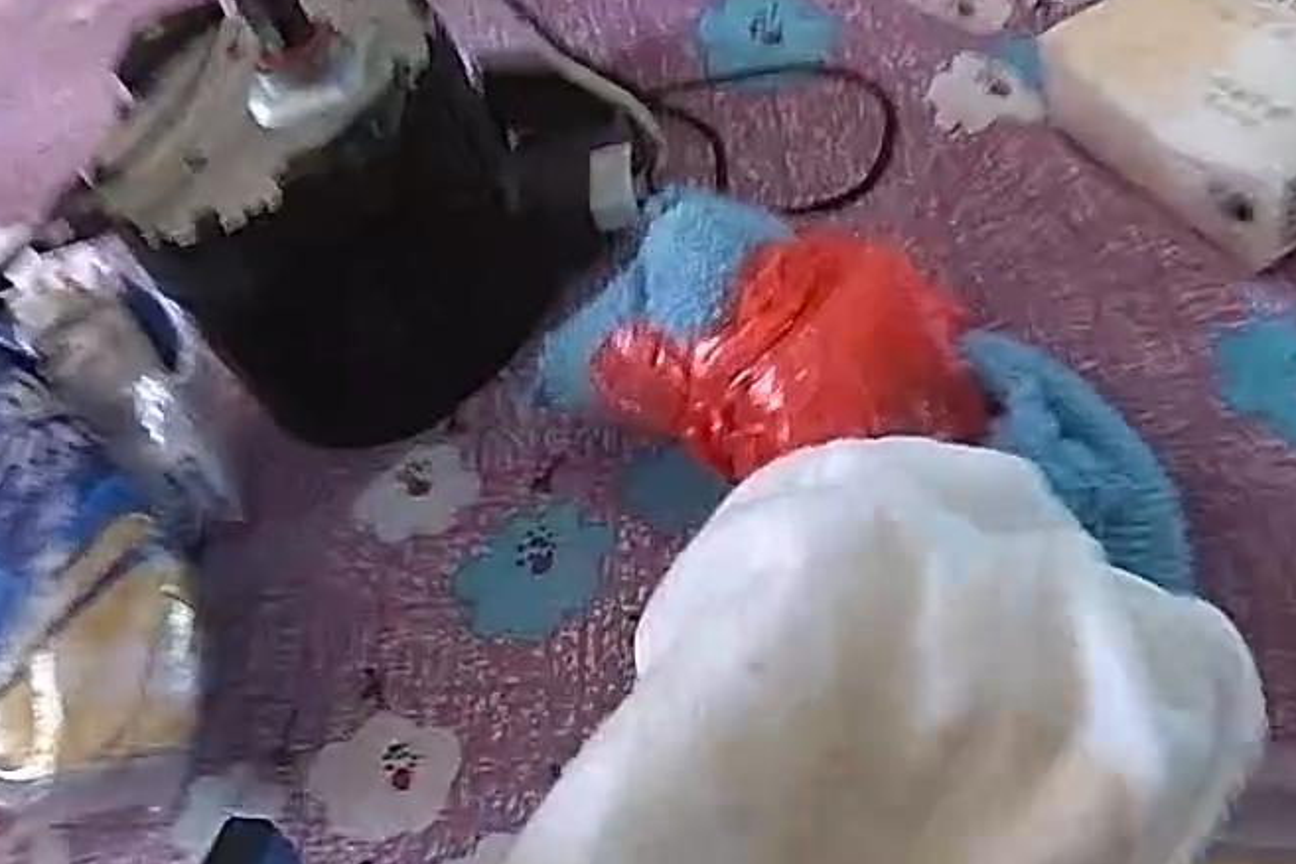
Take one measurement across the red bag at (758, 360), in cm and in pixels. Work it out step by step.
Actual size ~ 4.5 cm
Edge pixels: (598, 388), (967, 324)
Size in pixels = sqrt((967 - 598)**2 + (388 - 324)**2) = 375 px
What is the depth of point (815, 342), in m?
0.127
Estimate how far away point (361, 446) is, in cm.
19.1
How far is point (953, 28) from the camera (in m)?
0.198
